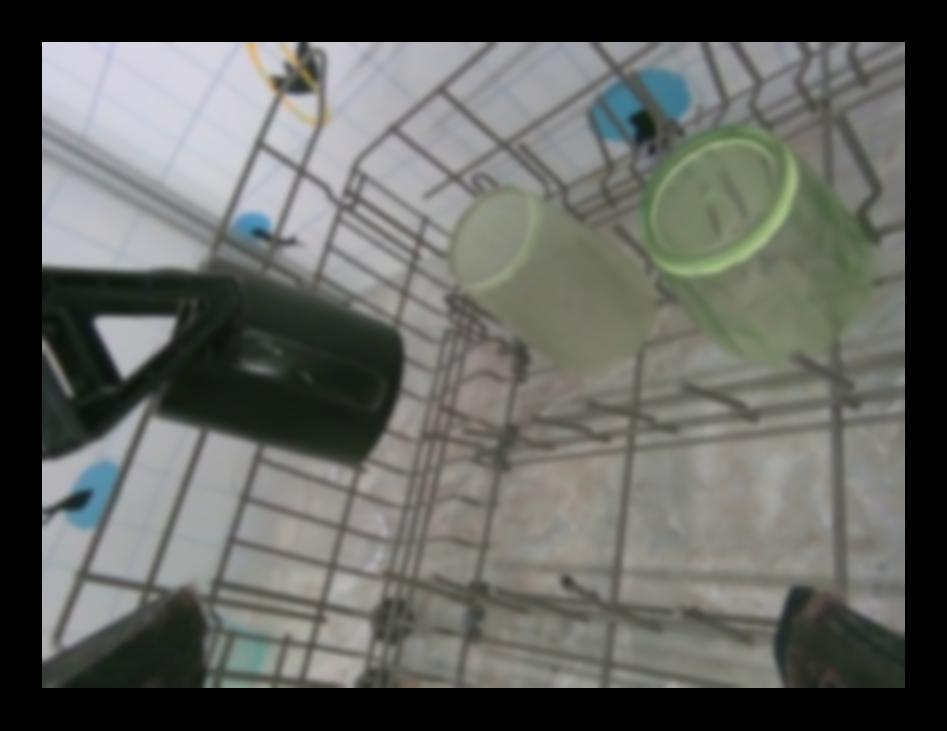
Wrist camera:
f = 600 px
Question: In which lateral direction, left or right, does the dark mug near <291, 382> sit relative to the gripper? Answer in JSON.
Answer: {"value": "left"}

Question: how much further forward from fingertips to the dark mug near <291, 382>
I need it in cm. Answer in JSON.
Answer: {"value_cm": 15.5}

